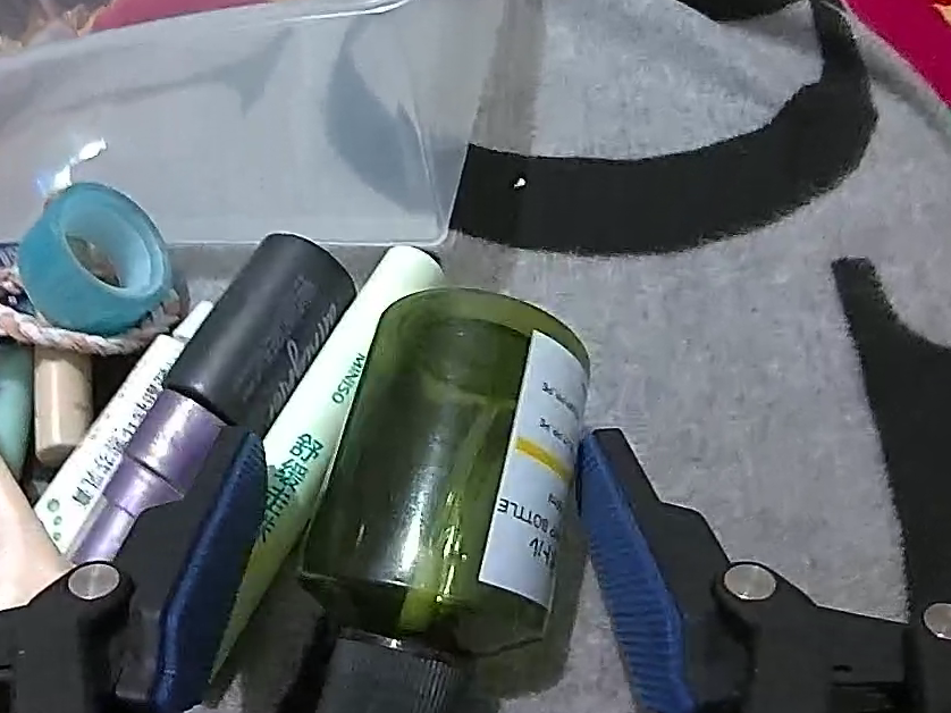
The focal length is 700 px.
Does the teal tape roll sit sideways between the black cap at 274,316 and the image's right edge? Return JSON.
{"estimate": "no"}
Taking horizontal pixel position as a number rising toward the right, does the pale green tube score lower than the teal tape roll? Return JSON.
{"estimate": "no"}
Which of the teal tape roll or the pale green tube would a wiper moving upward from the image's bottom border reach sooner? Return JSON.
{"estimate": "the pale green tube"}
